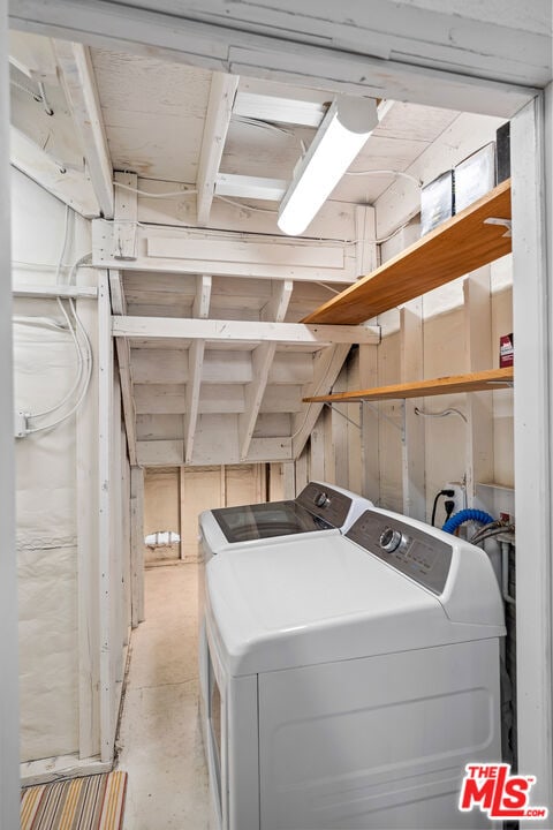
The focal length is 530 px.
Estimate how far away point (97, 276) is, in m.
2.193
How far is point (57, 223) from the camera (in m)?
2.167
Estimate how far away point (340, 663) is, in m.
1.322
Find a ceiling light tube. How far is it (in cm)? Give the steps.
Position in the image: (326, 160)
Edge pixels: (283, 232), (364, 98)
Size in pixels = sqrt((364 - 283)**2 + (232 - 98)**2) = 157 px
Actual size ~ 48.2 cm
Distance = focal length * actual size / size in pixels = 530 * 48.2 / 157 = 162.7 cm
